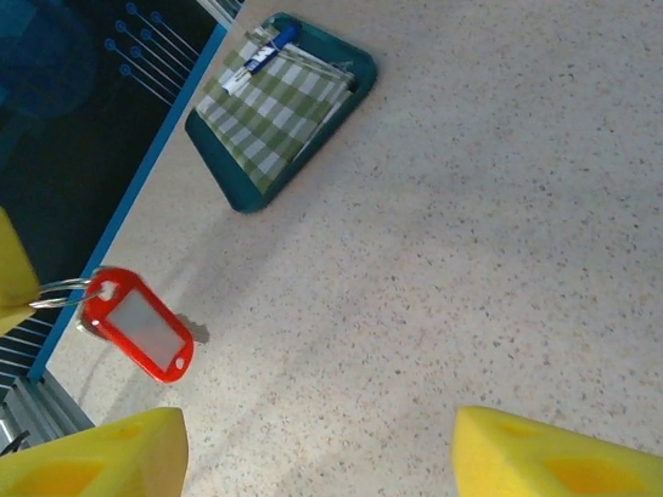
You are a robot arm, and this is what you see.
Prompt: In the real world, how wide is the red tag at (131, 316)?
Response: I'd say 1.9 cm.

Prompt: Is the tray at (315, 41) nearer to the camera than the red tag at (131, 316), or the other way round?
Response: I'd say the red tag.

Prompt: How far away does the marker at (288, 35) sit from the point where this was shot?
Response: Close to 62.8 cm.

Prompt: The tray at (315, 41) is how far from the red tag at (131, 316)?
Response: About 52.5 cm.

